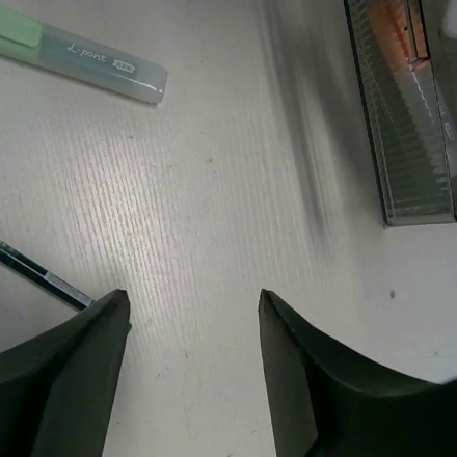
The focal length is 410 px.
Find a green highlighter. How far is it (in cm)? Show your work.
Pixel: (54, 50)
Edge pixels: (49, 71), (62, 29)
Apparent span = sqrt((62 - 49)^2 + (71 - 29)^2) = 44 px
Real span: about 2.4 cm
Distance = focal length * real span / apparent span = 410 * 2.4 / 44 = 22.4 cm
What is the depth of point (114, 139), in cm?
24.7
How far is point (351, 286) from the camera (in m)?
0.314
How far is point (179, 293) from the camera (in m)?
0.261
